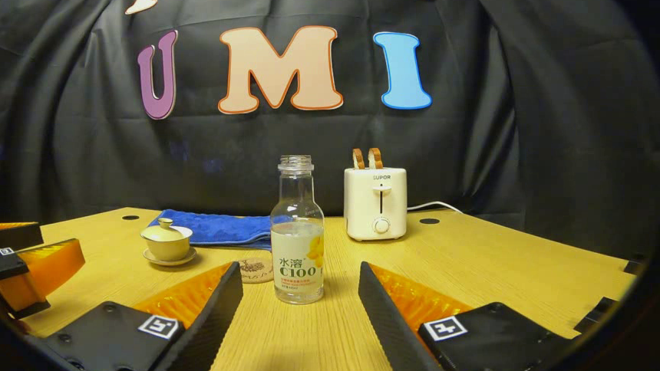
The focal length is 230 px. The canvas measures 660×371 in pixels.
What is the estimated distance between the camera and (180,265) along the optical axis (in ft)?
1.040

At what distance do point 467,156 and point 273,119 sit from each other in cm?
68.0

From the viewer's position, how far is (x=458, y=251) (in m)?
0.410

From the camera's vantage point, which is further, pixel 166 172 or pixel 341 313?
pixel 166 172

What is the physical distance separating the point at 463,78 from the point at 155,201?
120.4 centimetres

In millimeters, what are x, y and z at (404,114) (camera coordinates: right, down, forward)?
(231, -240, 653)

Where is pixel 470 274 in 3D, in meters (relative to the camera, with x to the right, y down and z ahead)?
(0.242, 0.174, 0.302)

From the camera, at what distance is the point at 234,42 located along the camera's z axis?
513mm

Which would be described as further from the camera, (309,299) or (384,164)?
(384,164)

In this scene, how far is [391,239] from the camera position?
0.509 m

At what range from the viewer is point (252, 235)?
1.530ft

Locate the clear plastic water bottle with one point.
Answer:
[298, 232]

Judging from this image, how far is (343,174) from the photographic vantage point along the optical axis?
675 mm

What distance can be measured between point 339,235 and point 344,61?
54.3 cm

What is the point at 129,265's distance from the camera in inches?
10.13

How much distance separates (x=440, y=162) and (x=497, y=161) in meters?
0.300

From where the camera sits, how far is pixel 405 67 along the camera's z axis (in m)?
0.611
